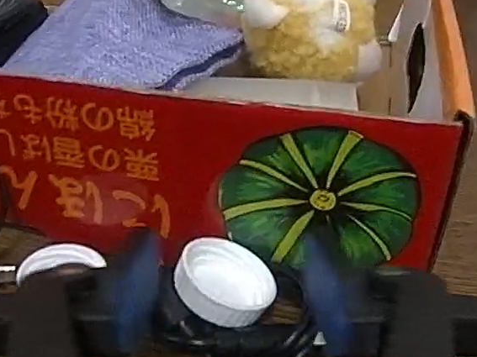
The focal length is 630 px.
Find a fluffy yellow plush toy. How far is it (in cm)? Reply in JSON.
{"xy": [308, 20], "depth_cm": 23.3}
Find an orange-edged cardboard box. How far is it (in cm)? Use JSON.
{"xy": [93, 164], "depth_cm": 19.2}
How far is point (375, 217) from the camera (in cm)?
17.8
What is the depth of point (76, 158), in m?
0.193
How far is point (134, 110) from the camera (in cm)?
17.9
